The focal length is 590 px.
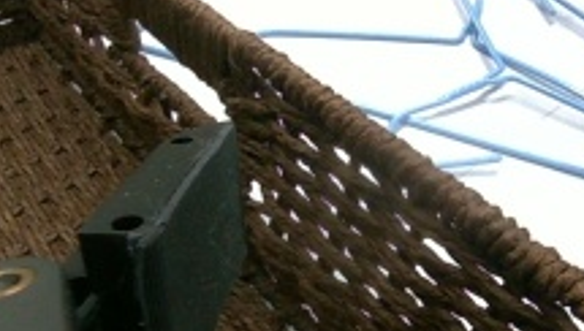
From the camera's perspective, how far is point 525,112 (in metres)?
0.341

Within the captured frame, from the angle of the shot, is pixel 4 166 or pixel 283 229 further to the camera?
pixel 4 166

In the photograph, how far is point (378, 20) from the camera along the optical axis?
41.5cm

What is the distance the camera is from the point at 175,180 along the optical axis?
91mm

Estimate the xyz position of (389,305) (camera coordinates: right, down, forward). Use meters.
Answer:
(0.029, 0.041, 0.170)

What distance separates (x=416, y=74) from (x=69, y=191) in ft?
0.678

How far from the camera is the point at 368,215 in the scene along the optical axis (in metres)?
0.167

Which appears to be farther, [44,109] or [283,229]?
[44,109]

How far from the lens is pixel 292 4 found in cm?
42.9

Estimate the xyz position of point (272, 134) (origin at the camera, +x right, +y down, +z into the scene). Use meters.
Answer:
(-0.005, -0.010, 0.195)

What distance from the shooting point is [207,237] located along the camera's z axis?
0.317 feet

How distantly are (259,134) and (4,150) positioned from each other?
0.174 meters

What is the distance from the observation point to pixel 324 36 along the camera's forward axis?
40.1cm

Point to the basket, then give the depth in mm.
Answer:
[389,242], 162 mm

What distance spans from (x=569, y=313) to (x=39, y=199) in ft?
0.814

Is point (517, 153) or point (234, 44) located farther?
point (517, 153)

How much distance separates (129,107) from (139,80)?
0.015 m

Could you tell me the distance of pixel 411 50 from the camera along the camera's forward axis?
1.274 feet
